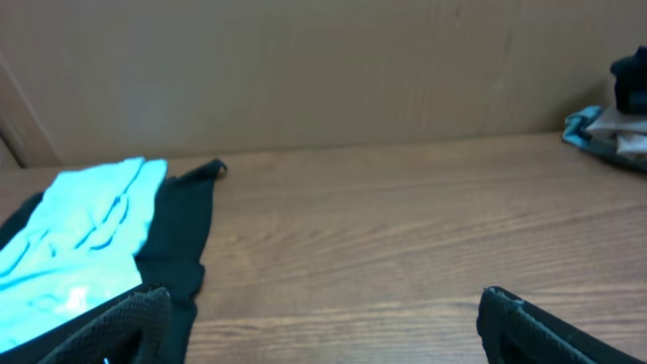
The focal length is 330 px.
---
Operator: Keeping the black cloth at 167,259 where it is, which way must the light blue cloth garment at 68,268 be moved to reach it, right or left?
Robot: right
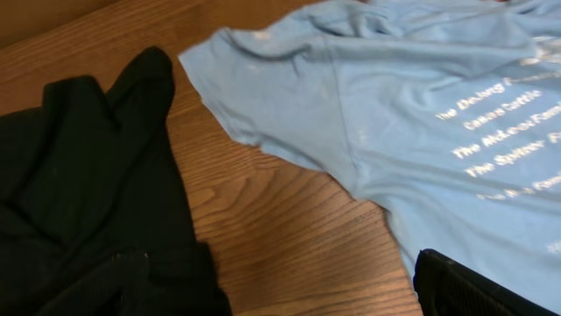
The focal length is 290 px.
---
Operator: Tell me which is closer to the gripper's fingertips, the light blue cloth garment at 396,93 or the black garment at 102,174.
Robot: the light blue cloth garment
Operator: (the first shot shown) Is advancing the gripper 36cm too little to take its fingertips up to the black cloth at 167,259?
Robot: no
